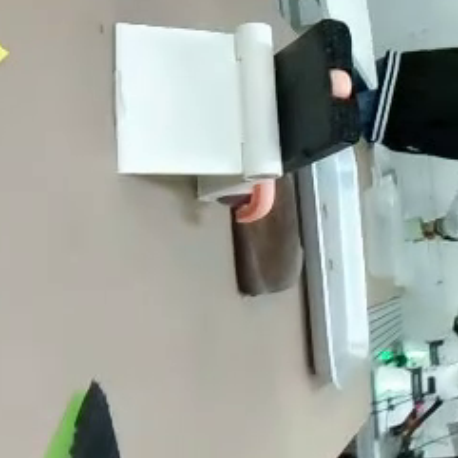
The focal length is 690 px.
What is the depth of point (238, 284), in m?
0.62
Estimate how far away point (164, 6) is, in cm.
53.3
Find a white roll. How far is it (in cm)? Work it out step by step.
Pixel: (255, 42)
Opposite edges: (251, 23), (262, 176)
Span in pixels = sqrt((262 - 251)^2 + (176 - 23)^2) = 153 px
True span: about 10.7 cm
Depth = focal length * true span / span in pixels = 690 * 10.7 / 153 = 48.3 cm
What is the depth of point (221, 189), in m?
0.52
